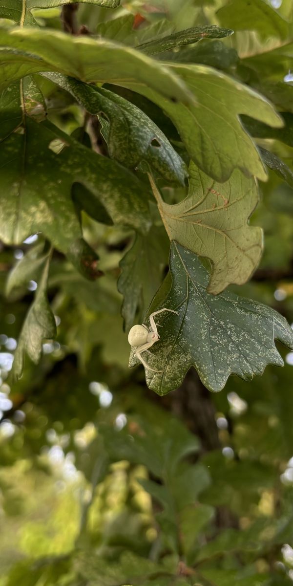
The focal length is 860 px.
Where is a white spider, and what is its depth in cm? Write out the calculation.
Pixel: (146, 337)
Edge pixels: (138, 359), (164, 307)
Span in the image = √((164 - 138)² + (359 - 307)²) = 58 px
True span ≈ 1.7 cm
Depth = focal length × true span / span in the image = 860 × 1.7 / 58 = 25.2 cm
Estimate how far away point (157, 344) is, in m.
0.25
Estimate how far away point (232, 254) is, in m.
0.25
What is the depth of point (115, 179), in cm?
27.3
